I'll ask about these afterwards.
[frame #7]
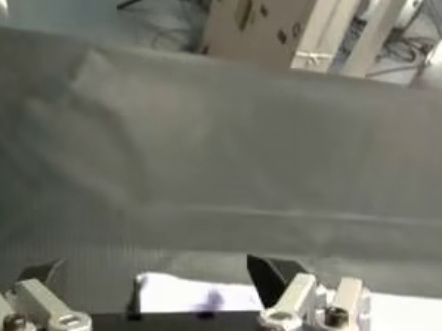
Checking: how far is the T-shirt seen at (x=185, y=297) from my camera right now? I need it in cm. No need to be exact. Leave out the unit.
23
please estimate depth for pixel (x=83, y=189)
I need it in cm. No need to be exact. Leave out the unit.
27
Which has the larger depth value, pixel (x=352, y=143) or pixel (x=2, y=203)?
pixel (x=352, y=143)
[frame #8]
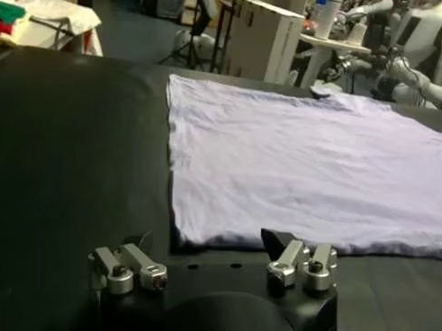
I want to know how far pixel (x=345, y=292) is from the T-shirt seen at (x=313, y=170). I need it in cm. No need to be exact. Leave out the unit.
18
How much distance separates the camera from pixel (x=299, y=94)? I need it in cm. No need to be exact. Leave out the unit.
66
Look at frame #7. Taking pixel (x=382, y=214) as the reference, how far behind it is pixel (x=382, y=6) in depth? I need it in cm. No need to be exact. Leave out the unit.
115
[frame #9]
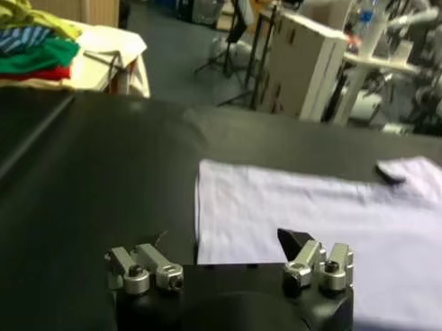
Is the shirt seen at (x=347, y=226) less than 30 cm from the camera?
no
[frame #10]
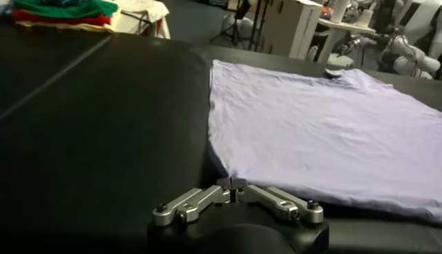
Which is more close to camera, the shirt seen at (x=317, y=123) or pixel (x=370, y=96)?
shirt seen at (x=317, y=123)
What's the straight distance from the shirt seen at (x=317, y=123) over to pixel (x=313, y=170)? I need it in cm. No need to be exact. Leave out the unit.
13
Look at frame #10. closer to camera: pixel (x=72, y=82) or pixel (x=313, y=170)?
pixel (x=313, y=170)
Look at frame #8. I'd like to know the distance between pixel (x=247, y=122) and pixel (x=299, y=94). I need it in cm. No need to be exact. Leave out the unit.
25
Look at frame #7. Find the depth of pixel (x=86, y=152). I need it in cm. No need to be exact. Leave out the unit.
29
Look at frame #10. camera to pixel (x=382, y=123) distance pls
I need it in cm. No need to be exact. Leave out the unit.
45
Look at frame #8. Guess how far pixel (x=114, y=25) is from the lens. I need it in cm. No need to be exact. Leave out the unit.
449
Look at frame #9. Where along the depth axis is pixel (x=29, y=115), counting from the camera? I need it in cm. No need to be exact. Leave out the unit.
48
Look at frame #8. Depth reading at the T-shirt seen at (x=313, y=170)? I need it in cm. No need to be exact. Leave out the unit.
39
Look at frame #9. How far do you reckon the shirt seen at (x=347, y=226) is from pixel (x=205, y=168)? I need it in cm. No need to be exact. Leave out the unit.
21
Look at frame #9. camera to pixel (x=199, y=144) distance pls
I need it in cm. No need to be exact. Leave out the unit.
50
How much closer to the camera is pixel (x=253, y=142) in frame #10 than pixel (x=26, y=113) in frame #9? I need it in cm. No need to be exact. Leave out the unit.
15
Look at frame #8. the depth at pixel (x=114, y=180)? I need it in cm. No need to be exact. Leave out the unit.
29
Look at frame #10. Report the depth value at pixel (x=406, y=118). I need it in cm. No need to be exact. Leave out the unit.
48
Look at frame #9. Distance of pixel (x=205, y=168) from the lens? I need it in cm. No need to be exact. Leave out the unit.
44
